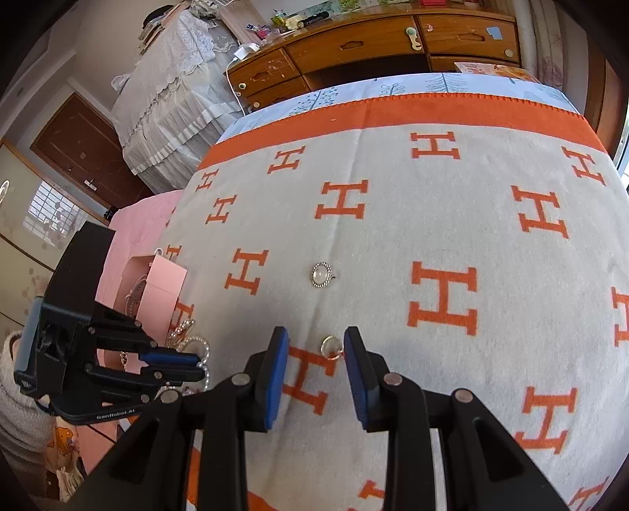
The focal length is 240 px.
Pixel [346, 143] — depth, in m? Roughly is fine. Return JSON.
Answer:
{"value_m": 0.24}
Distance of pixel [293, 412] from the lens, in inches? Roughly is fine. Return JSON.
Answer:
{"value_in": 6}
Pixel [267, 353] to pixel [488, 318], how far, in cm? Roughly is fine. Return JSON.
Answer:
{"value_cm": 13}
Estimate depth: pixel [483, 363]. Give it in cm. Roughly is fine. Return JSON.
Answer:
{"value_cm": 11}
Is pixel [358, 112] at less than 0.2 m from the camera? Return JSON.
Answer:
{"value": false}
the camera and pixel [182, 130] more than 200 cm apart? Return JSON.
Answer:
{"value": false}
